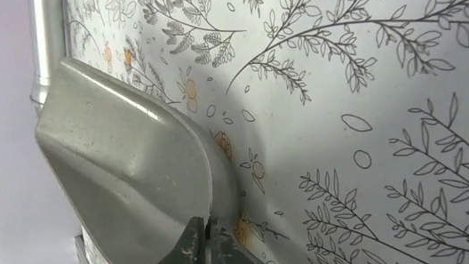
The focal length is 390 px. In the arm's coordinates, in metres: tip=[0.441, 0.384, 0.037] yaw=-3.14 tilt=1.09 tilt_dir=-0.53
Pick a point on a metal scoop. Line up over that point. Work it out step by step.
Metal scoop: at (140, 166)
Where the gripper would land: (271, 205)
Gap right in the image: about -0.076 m
Gap up in the image: about -0.001 m
Image right, in the arm's axes = (cos(yaw), sin(yaw)) = (cos(-3.14), sin(-3.14)) = (-1.000, -0.002)
Image up, in the arm's axes = (-sin(yaw), cos(yaw)) = (0.002, -1.000)
Move = gap right * image right + gap up * image up = -0.076 * (-1.000, -0.002) + (-0.001) * (0.002, -1.000) = (0.076, 0.001) m
Goal = tip + move = (0.441, 0.384) + (0.076, 0.001) = (0.517, 0.385) m
Length of the move = sqrt(0.076^2 + 0.001^2) = 0.076 m
Already lined up (within 0.02 m)? 0.076 >= 0.02, so no
